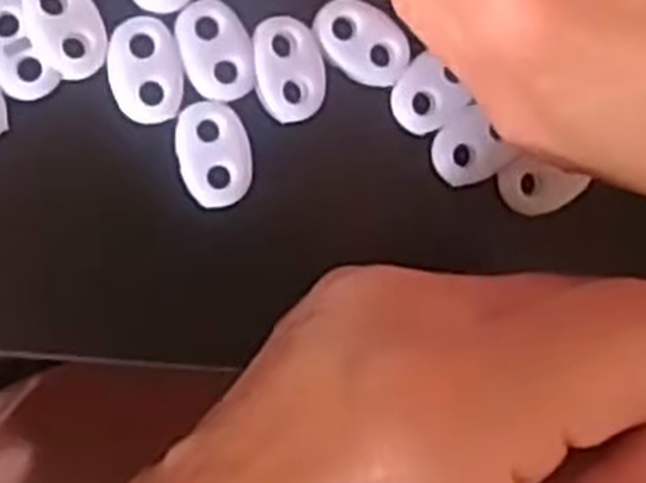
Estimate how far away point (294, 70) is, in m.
0.227
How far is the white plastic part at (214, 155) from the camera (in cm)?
22.7
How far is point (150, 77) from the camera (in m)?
0.224
